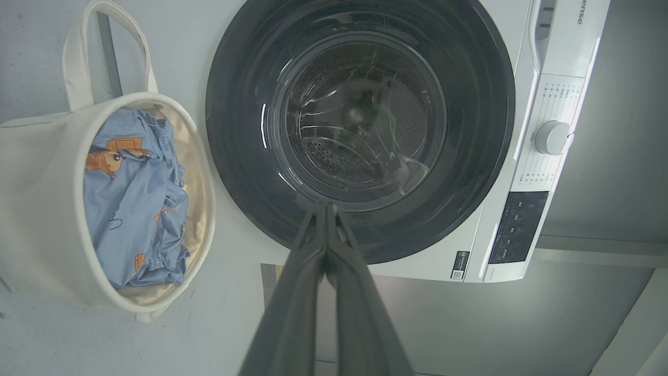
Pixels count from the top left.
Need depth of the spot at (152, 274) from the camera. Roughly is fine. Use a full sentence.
The distance between the lens and the spot at (152, 274) is 38cm.
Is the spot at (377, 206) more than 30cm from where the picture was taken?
yep
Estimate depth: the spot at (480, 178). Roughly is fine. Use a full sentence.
The distance from the camera to the spot at (480, 178) is 40cm.
